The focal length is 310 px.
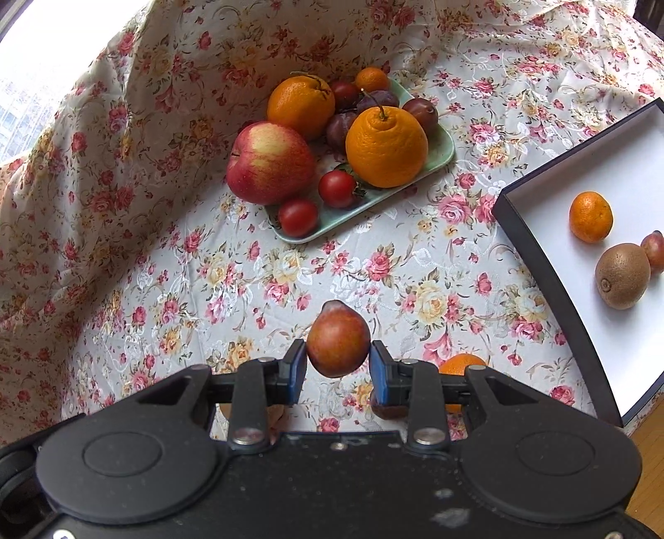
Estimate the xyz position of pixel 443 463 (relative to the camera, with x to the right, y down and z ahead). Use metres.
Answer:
(0.019, 0.036, 0.048)

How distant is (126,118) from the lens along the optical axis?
0.22 m

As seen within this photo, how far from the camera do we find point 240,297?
278 mm

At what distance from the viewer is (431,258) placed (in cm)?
24.6

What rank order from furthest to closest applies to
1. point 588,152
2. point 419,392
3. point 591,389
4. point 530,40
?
1. point 530,40
2. point 588,152
3. point 591,389
4. point 419,392

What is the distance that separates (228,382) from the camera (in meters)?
0.09

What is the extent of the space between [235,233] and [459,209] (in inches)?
8.42

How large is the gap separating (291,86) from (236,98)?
0.06 metres

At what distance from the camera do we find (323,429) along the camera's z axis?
0.23 metres

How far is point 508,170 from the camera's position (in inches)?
9.72

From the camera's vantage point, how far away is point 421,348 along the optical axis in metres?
0.23

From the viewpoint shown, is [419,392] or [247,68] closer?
[419,392]

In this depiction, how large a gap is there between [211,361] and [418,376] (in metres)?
0.24

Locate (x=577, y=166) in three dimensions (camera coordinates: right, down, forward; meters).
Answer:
(0.230, -0.103, 0.224)

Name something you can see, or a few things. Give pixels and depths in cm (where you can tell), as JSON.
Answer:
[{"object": "orange fruit", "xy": [459, 365]}, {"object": "apple", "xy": [270, 164], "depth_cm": 22.6}, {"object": "reddish-brown plum", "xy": [338, 344], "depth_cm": 12.1}, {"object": "dark-rimmed white box", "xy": [540, 265], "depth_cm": 19.8}, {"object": "dark fruit", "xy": [388, 411]}, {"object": "kiwi", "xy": [621, 276]}]

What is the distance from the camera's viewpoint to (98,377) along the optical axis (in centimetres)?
30.2

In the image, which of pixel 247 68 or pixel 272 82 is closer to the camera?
pixel 247 68

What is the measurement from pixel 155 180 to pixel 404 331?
30.0 cm
